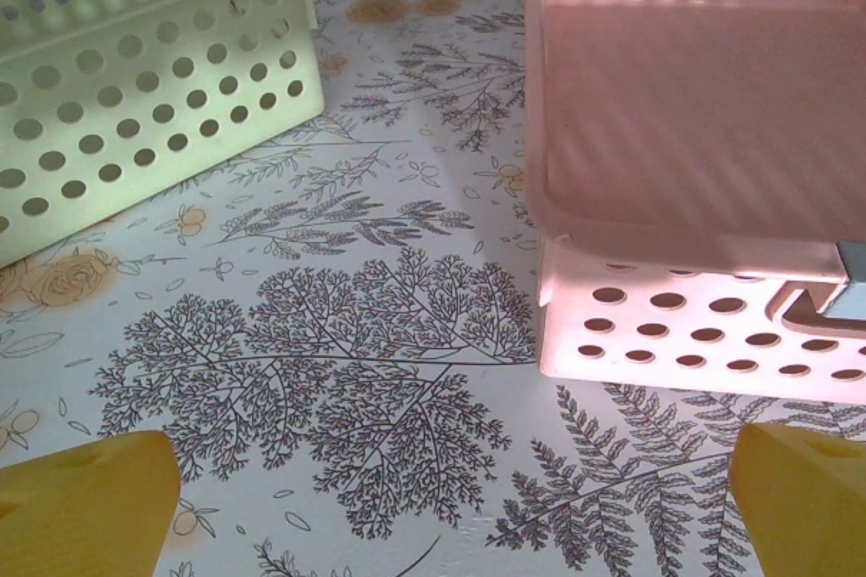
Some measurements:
Input: Does the left half of the photo contain more or less of the pink basket at (716, 63) than the right half?
Output: less
Input: To slide the pale green basket at (146, 57) away from the centre of the photo, which side of it should I push, right or left?
Output: right
